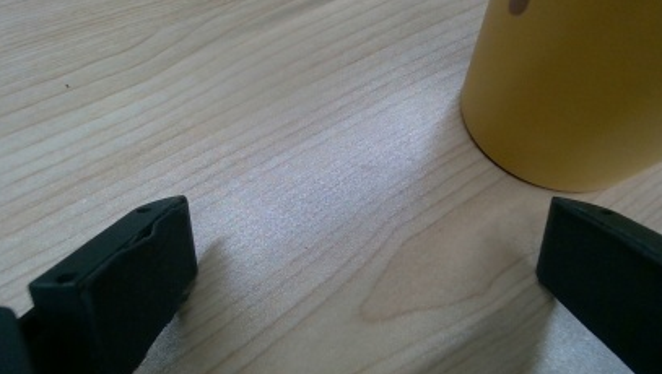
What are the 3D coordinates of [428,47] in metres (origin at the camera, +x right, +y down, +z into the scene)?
(0.038, -0.054, 0.136)

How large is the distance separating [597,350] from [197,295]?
0.104 m

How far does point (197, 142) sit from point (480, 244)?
9.3 cm

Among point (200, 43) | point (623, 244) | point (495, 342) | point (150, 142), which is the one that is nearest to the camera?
point (623, 244)

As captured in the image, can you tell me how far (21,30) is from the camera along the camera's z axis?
13.9cm

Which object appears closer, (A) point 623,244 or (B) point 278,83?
(A) point 623,244

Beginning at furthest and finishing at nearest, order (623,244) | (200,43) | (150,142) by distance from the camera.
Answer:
(200,43), (150,142), (623,244)

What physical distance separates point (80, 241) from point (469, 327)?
0.110 metres

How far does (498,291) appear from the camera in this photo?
95mm

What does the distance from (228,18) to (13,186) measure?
0.095 meters

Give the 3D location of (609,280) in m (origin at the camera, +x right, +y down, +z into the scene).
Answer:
(0.053, 0.018, 0.067)

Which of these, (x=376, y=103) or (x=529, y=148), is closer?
(x=529, y=148)

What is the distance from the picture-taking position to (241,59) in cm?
13.3

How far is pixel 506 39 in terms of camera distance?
0.085 meters

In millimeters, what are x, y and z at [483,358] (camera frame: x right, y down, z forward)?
(38, 43, 88)

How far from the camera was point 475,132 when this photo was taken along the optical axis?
0.113 metres

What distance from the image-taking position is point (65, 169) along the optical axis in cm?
11.1

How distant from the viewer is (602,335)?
7.0 cm

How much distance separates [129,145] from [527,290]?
128 mm

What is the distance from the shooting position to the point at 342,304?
3.68 inches

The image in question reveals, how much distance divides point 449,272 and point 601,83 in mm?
56

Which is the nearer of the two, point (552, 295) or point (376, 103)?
point (552, 295)

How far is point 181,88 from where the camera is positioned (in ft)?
0.414
